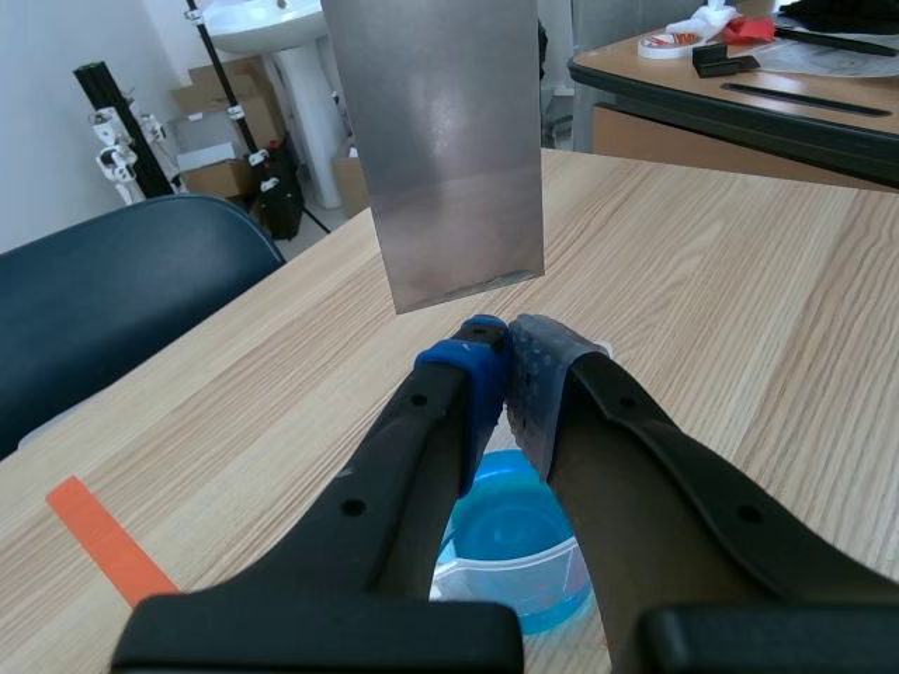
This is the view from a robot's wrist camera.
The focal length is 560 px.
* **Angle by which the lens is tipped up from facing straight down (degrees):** 50 degrees
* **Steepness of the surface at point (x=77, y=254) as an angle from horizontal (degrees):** 54 degrees
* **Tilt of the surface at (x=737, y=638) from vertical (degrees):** 74 degrees
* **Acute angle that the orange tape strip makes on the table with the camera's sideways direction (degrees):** 38 degrees
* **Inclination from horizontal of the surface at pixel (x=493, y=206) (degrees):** 86 degrees
